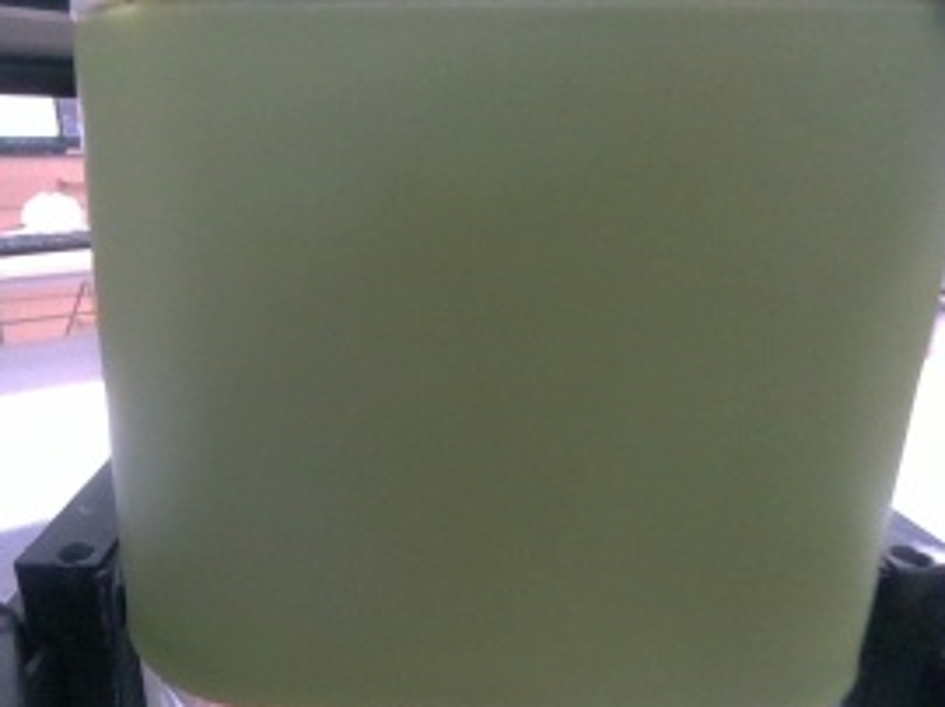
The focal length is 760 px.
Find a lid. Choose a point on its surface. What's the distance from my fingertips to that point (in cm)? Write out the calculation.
Where the fingertips would meet: pixel (444, 471), depth ≈ 11.4 cm
Lid: pixel (530, 351), depth ≈ 4.2 cm
Ahead = object depth - fingertip depth = 4.2 - 11.4 = -7.2 cm
Right of the fingertips ≈ -0.1 cm
Down from the fingertips ≈ -1.1 cm
Total distance = √(ahead² + right² + down²) = √((-7.2)² + (-0.1)² + (-1.1)²) = 7.3 cm
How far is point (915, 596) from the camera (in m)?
0.068
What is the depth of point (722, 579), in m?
0.045
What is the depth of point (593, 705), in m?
0.047
